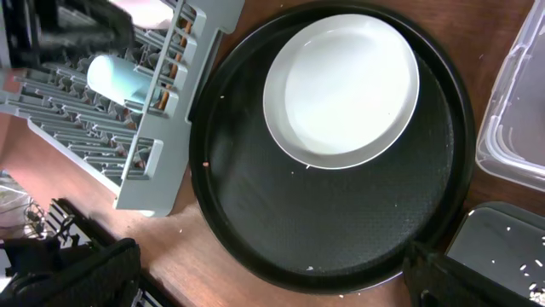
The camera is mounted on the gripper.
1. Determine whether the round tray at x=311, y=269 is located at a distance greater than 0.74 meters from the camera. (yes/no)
no
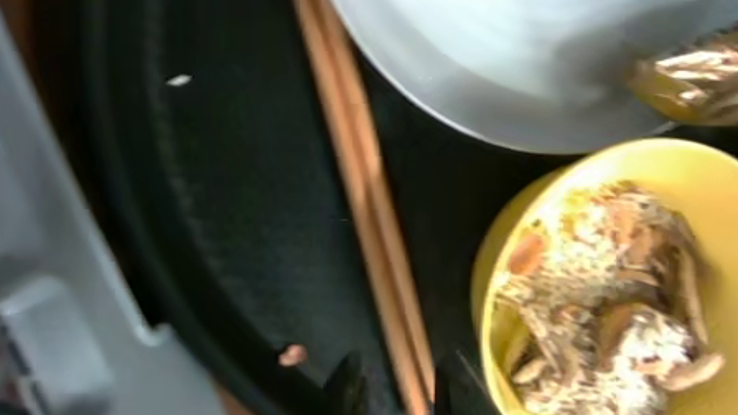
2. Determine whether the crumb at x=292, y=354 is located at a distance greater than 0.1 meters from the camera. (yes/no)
yes
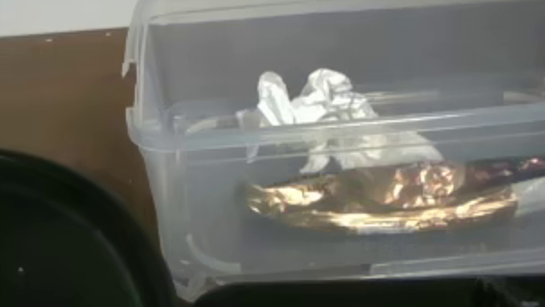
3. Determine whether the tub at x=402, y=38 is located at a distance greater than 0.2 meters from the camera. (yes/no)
yes
